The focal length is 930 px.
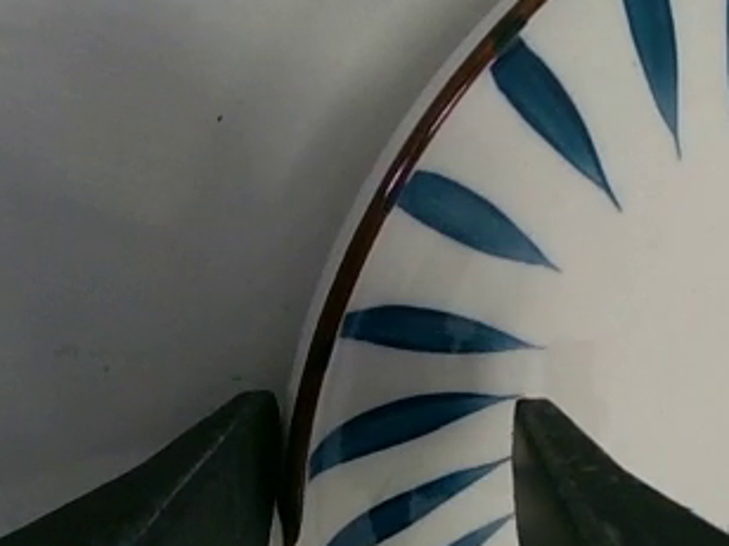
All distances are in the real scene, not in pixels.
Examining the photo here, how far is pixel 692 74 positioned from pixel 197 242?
0.291 ft

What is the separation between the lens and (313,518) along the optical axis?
15.5cm

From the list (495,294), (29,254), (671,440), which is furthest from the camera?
(671,440)

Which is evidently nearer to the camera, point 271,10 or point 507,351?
point 271,10

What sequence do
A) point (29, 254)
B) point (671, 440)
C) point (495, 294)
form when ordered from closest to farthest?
1. point (29, 254)
2. point (495, 294)
3. point (671, 440)

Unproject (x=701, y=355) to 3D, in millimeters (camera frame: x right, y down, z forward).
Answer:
(69, 17, 185)

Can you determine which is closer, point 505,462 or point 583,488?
point 583,488

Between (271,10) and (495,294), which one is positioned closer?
(271,10)

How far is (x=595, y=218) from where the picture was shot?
0.522 ft

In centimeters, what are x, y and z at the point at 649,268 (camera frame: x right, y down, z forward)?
(5.3, -0.1, 16.9)

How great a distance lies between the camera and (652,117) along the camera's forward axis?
15.7 cm

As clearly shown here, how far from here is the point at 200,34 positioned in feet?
0.40

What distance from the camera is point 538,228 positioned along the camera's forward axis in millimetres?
154

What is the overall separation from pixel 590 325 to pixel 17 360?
9.7 centimetres

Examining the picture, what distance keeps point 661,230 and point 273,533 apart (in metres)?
0.09

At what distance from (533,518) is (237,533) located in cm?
4.0

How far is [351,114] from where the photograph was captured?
0.444 feet

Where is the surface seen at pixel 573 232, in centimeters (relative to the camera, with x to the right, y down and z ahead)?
(3.6, -0.7, 15.8)

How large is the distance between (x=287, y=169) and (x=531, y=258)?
1.84 inches

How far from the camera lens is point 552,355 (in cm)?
16.7

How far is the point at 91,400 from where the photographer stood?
13.4cm

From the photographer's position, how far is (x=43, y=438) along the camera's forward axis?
0.435ft

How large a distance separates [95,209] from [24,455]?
3.7 cm
